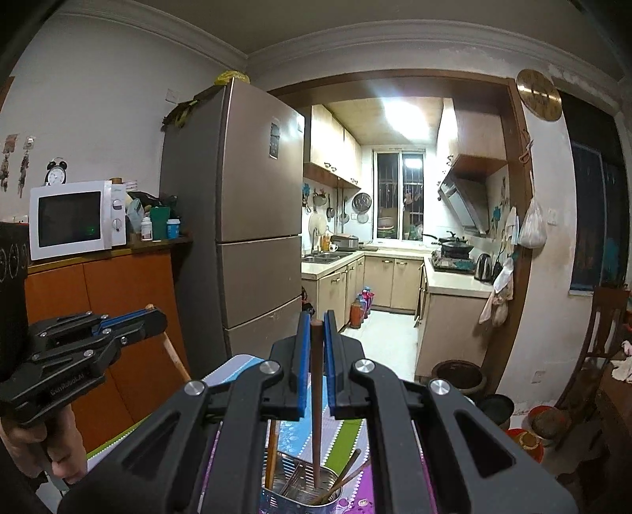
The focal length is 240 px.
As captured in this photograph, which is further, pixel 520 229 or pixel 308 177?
pixel 308 177

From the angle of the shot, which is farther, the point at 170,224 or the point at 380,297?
the point at 380,297

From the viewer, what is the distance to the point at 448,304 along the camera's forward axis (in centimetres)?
139.9

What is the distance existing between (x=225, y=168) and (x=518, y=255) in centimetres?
150.4

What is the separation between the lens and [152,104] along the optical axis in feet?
2.981

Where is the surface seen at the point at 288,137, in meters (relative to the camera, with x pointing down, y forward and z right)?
(-0.628, 1.113, -0.146)

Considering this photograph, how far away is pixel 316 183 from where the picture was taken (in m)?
2.822

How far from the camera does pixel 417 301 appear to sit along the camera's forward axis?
9.459 feet

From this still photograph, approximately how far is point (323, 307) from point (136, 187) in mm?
1559

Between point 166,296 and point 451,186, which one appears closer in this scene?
point 166,296

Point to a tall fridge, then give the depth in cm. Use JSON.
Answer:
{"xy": [257, 237], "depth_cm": 101.4}

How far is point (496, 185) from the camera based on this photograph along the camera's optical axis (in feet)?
4.735

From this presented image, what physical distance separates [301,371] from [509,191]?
166.0 centimetres

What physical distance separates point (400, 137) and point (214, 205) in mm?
2817

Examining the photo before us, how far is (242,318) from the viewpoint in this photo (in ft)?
3.190

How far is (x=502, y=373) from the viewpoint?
1.031m

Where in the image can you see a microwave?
(75,220)

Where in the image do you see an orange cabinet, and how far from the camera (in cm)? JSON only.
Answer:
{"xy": [119, 301], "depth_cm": 67.2}

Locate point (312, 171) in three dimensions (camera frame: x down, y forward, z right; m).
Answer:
(-0.868, 2.238, -0.045)

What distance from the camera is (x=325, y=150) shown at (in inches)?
82.75
